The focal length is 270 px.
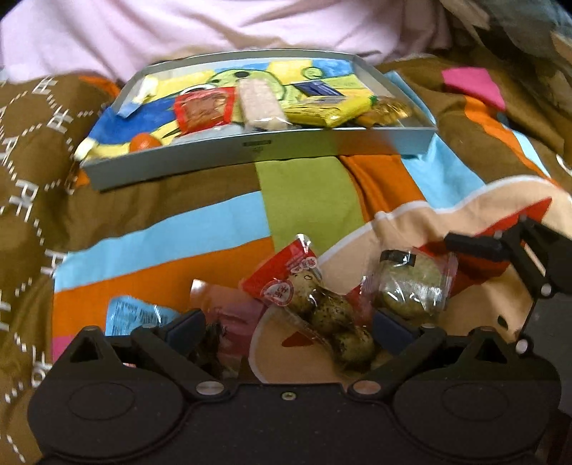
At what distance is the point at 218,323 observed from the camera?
162mm

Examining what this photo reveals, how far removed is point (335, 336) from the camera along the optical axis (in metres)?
0.164

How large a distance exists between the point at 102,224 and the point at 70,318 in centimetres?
9.3

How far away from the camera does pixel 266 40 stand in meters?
0.315

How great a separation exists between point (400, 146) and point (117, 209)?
277 mm

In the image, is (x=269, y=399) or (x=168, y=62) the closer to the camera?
(x=269, y=399)

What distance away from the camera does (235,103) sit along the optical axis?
0.272m

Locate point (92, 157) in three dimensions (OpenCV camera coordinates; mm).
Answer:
(-175, -79, 180)

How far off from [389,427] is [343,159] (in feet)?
0.741

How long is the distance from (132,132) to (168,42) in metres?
0.174

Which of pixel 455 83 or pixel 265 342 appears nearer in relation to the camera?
pixel 265 342

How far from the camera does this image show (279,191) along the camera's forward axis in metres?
0.212

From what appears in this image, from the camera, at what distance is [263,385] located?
0.061 metres

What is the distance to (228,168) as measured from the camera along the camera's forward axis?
0.221m

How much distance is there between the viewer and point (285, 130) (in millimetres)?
198

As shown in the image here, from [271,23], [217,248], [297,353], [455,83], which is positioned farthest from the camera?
[271,23]

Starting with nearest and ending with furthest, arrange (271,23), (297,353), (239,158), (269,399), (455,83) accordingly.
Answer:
(269,399) < (297,353) < (239,158) < (455,83) < (271,23)

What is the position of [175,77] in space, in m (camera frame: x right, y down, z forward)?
(-0.176, -0.263, 0.327)

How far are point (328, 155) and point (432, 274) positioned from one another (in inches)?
5.45

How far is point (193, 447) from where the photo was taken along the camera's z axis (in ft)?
0.127

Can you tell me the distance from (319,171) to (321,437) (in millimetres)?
209

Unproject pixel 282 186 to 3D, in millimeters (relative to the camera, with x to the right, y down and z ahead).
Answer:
(-5, -49, 214)

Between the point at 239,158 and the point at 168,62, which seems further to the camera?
the point at 168,62
